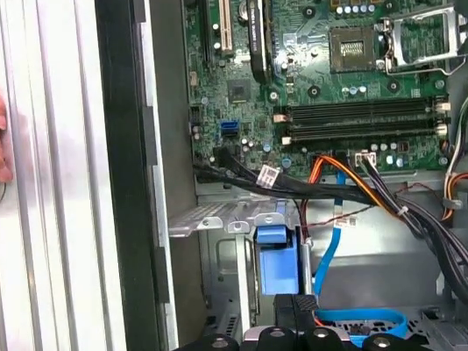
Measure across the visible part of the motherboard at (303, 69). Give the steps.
Actual span ≈ 23.1 cm
Endpoints: (187, 69), (436, 69)
Span in the image = 436 - 187 = 249 px
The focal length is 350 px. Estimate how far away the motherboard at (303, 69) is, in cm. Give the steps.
Distance from the camera = focal length × actual span / span in the image = 350 × 23.1 / 249 = 32.5 cm
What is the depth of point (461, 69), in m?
0.333
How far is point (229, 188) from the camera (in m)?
0.351
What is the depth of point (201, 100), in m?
0.335
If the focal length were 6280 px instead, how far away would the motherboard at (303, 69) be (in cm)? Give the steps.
Distance from the camera = focal length × actual span / span in the image = 6280 × 23.1 / 249 = 582.6 cm
